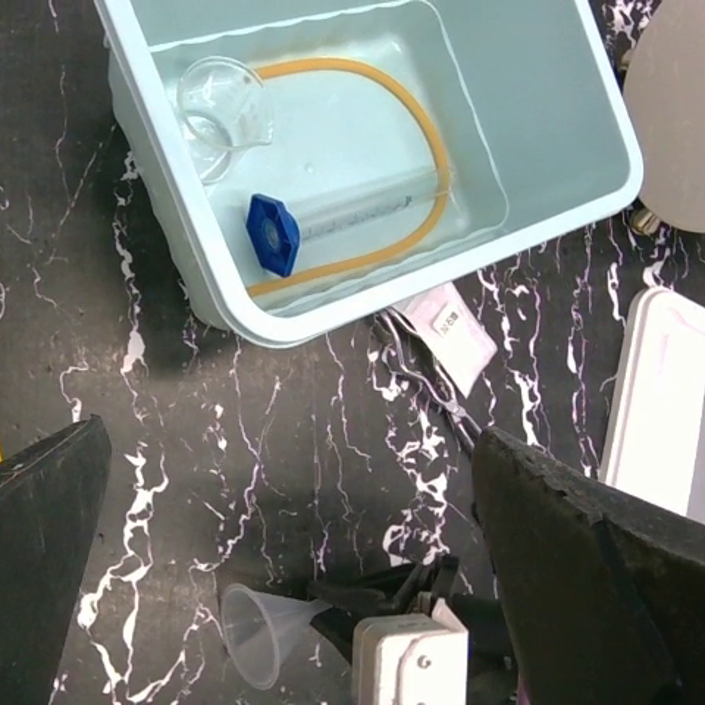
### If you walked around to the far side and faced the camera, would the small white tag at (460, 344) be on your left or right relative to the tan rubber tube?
left

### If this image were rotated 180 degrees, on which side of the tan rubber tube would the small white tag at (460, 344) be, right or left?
left

